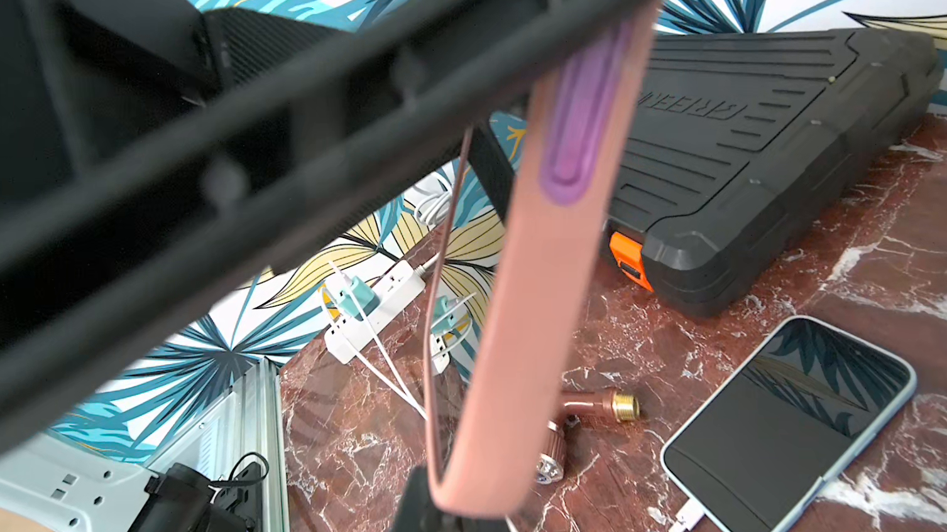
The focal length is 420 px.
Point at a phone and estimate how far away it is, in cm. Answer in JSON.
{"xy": [815, 392], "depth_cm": 28.2}
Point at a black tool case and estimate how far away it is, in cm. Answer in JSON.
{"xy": [768, 115], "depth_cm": 36.0}
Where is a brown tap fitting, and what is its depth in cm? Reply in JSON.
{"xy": [609, 406], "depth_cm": 33.6}
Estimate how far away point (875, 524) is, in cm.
23.7
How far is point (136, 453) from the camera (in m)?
0.72
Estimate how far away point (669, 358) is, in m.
0.36
